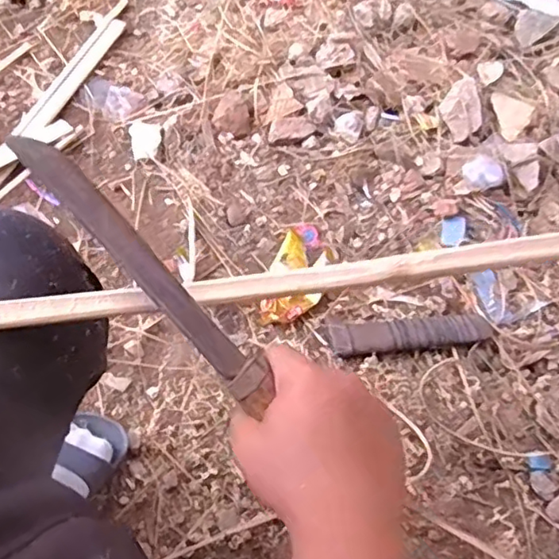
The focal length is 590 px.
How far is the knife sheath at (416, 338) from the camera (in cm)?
85.1
